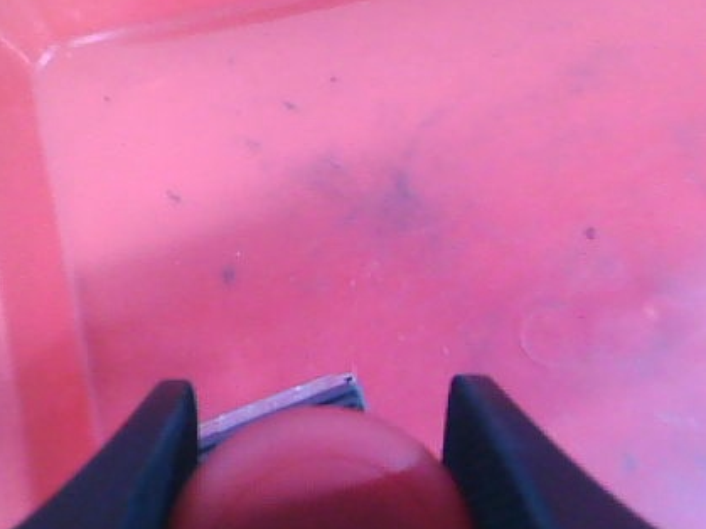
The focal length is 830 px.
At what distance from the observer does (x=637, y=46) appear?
0.797 feet

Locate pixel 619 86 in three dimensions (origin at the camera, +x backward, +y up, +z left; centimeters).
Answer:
(-23.9, 5.1, -7.6)

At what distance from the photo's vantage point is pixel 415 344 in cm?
21.7

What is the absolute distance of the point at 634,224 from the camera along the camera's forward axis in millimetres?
230

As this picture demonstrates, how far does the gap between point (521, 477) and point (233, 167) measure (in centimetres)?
15.3

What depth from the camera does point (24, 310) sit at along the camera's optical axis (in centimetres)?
19.3

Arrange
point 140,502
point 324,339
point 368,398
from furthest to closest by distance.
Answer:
point 324,339
point 368,398
point 140,502

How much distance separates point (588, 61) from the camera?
24.1 centimetres

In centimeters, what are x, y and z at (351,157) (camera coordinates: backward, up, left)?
(-22.8, 2.9, 0.0)

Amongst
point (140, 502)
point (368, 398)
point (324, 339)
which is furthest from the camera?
point (324, 339)

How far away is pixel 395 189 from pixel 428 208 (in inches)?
0.41

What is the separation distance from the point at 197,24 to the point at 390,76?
0.185 ft

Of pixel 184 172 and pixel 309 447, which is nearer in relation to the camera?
pixel 309 447

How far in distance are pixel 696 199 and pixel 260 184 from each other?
120 mm

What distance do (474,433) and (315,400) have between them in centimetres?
10.0

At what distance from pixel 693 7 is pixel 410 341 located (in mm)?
132

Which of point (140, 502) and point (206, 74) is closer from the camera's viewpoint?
point (140, 502)

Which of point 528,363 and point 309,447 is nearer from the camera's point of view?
point 309,447

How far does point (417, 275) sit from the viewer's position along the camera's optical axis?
0.221 meters

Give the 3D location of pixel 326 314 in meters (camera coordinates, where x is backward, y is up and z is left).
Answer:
(-0.217, -0.013, 0.007)

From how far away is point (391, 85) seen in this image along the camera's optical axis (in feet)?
0.767

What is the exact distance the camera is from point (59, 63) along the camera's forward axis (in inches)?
8.90

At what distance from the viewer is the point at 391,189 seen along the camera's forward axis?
22.6 centimetres
